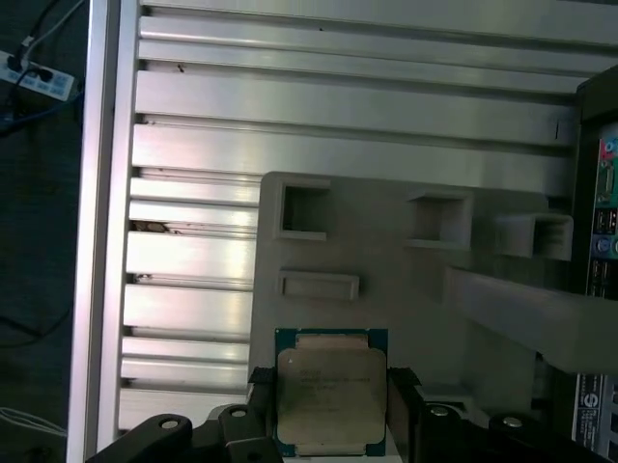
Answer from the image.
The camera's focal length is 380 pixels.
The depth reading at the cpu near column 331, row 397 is 14.3 cm.
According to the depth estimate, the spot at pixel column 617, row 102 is 24.3 cm from the camera.
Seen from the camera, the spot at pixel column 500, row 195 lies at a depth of 28.3 cm.
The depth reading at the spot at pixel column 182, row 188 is 28.2 cm.
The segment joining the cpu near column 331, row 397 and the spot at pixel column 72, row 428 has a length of 24.6 cm.
